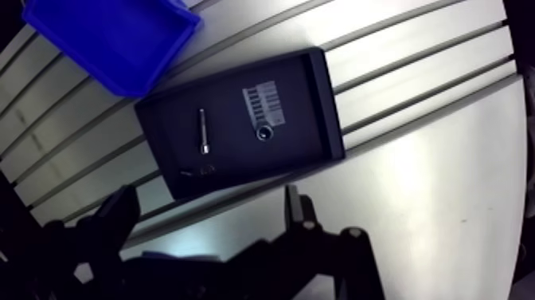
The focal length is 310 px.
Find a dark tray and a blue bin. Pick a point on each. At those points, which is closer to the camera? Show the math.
Dark tray: pixel (244, 159), depth ≈ 36.1 cm
Blue bin: pixel (123, 37), depth ≈ 30.3 cm
Depths: 30.3 < 36.1
Closer to the camera: blue bin
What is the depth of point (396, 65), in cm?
32.5
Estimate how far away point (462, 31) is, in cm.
29.5
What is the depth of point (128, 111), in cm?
34.2
